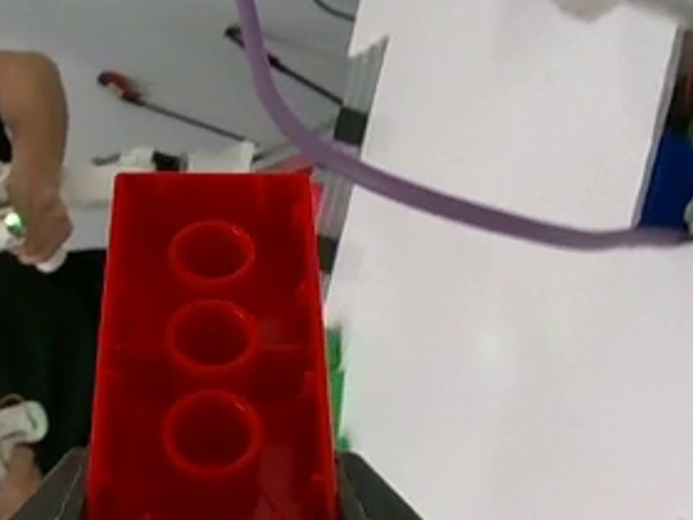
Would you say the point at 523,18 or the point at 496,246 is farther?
the point at 523,18

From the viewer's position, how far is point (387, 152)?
77.1 cm

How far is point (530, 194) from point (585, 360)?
0.400 ft

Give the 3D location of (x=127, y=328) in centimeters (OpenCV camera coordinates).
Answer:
(-3.2, 1.0, 13.8)

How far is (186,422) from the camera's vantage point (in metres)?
0.128

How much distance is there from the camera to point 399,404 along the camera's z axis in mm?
630

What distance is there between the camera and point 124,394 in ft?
0.428

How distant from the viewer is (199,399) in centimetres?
12.9

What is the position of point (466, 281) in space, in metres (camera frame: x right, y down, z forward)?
(0.070, 0.013, 0.593)

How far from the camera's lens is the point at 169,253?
145 mm

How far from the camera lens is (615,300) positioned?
1.492 feet

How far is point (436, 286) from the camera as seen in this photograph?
2.056 feet

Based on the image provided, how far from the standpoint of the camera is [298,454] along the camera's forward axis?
5.09 inches

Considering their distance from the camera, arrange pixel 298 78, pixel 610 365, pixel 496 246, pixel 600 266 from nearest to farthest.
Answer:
1. pixel 610 365
2. pixel 600 266
3. pixel 496 246
4. pixel 298 78

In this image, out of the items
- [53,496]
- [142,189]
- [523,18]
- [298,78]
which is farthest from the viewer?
[298,78]

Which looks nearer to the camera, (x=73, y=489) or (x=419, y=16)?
(x=73, y=489)

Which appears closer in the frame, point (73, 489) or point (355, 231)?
point (73, 489)

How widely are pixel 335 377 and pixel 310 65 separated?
50.16 inches

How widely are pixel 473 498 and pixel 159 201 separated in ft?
1.305

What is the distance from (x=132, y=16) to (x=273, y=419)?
1.961 meters

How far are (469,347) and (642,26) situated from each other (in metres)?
0.191

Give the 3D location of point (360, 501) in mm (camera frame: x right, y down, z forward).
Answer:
(2, 29, 117)

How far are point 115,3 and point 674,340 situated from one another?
5.681ft
